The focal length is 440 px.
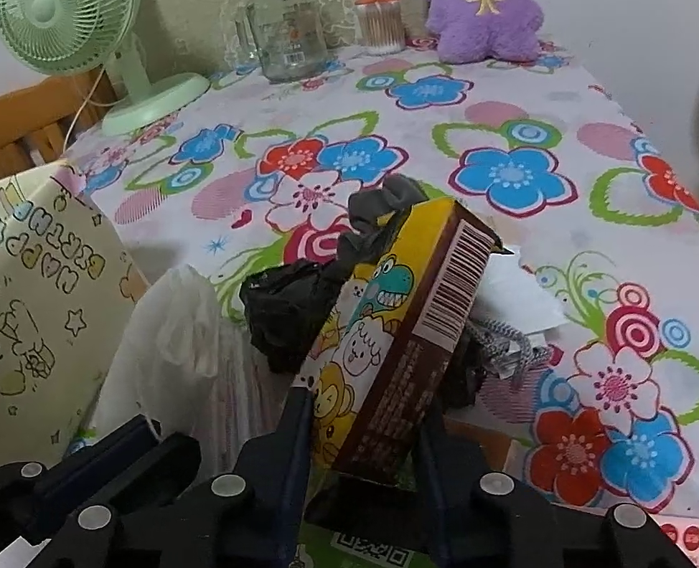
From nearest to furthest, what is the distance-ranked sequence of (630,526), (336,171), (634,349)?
1. (630,526)
2. (634,349)
3. (336,171)

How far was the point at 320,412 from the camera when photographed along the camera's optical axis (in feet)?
0.355

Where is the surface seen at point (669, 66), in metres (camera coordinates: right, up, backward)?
(0.496, 0.342, -0.492)

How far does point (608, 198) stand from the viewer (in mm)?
229

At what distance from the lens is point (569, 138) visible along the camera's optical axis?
285mm

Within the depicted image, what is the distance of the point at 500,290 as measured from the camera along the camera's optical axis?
169mm

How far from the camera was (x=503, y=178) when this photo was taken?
260 mm

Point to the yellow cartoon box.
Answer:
(400, 329)

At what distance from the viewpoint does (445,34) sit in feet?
1.406

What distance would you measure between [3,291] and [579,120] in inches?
15.32

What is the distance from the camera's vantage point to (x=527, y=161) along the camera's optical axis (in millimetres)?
271

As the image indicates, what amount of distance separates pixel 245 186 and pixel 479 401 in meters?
0.233

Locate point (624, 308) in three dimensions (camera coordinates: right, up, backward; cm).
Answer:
(12.4, -1.1, -17.3)

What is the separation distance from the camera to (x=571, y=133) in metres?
0.289

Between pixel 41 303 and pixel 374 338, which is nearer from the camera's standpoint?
pixel 374 338

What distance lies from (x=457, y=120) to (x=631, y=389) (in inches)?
9.94

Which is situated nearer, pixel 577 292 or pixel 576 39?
pixel 577 292

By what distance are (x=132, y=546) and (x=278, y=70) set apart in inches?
20.31
